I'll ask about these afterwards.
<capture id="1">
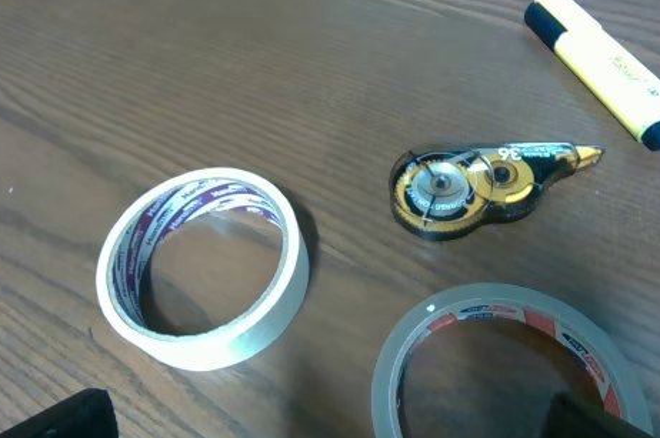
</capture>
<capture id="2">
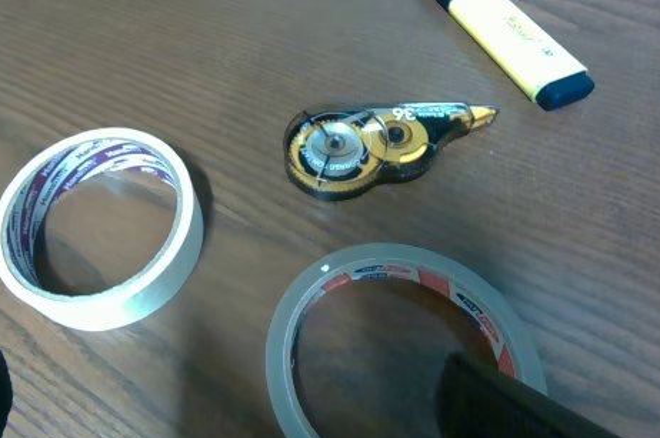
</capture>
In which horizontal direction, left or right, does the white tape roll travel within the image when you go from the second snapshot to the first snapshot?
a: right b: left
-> a
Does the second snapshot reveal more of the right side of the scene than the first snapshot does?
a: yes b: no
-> a
